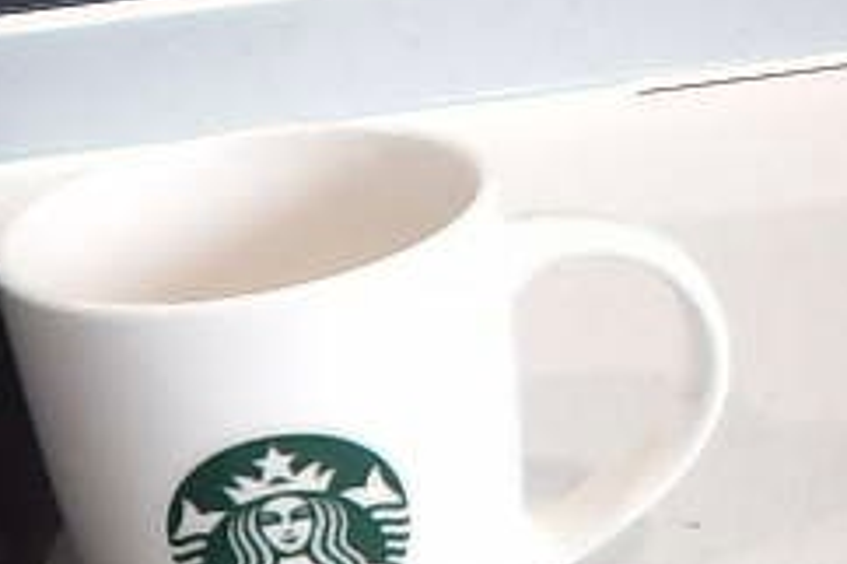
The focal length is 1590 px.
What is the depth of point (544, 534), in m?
0.30
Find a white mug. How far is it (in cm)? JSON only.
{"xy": [260, 324], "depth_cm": 23.5}
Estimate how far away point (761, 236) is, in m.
0.45
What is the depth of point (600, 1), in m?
0.58
